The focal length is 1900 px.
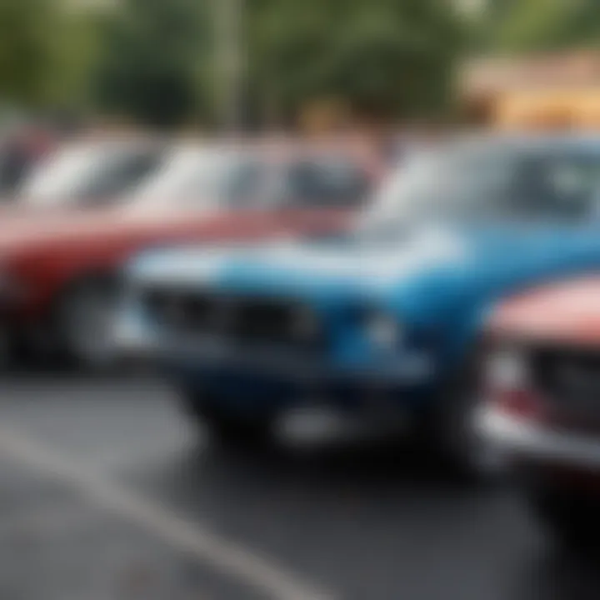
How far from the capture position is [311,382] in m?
8.29

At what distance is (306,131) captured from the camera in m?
47.2

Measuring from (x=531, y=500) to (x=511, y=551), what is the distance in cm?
21

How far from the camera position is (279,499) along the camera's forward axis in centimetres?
813

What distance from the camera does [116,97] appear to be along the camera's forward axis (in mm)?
68875

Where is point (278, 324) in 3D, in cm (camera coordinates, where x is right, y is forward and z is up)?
(-9, 848, -11)

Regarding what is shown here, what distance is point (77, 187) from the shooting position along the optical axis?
14664 mm

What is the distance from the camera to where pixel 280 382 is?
27.6ft

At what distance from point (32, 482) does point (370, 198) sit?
2.72m

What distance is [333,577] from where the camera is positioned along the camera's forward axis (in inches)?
266

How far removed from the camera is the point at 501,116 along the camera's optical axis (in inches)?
1752

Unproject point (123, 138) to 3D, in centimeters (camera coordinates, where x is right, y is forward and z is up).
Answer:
(-230, 2481, 211)

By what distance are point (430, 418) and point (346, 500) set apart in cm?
55

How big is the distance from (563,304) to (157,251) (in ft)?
16.9

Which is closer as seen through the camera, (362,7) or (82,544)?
(82,544)

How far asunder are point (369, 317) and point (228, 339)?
78cm

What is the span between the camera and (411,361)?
815 cm

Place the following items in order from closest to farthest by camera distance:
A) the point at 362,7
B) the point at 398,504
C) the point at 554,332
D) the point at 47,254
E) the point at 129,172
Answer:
the point at 554,332, the point at 398,504, the point at 47,254, the point at 129,172, the point at 362,7

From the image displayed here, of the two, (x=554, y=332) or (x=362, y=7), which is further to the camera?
(x=362, y=7)

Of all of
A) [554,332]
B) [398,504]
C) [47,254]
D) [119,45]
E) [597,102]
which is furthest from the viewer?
[119,45]

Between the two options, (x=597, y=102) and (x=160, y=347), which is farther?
(x=597, y=102)

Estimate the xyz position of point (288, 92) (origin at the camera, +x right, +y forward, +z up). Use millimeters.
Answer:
(-293, 49562, 5401)

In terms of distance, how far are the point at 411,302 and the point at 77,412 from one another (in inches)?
123
